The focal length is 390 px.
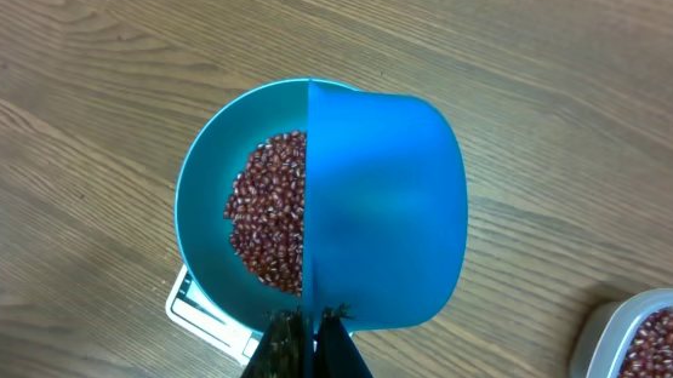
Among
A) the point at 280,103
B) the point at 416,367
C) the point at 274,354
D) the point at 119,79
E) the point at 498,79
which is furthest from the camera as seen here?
the point at 119,79

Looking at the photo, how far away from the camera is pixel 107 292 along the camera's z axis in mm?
352

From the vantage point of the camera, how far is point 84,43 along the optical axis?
15.05 inches

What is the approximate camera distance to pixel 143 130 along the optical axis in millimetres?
368

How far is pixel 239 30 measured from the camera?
37.3 cm

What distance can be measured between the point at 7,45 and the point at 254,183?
12.80 inches

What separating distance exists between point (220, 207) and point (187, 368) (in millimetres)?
159

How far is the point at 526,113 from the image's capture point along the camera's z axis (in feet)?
1.14

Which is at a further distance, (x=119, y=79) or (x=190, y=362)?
(x=119, y=79)

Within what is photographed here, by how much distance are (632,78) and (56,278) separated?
54.8 centimetres

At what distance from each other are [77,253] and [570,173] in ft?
1.48

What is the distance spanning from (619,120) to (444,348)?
0.24 metres

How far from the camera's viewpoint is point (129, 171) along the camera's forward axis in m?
0.36

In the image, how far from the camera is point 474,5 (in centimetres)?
36.2

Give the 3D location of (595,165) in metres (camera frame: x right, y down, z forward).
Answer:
(0.218, -0.020, 0.340)

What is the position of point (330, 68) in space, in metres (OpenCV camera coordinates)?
(-0.006, -0.111, 0.363)

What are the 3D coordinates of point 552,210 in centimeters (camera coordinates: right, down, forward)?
(18.1, 1.8, 33.8)

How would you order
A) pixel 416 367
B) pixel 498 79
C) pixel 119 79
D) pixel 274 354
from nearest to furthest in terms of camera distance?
pixel 274 354, pixel 416 367, pixel 498 79, pixel 119 79

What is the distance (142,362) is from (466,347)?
28.3 cm

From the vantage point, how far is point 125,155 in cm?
36.6

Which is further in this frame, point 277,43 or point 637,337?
point 277,43

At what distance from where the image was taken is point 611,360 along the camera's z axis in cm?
25.5
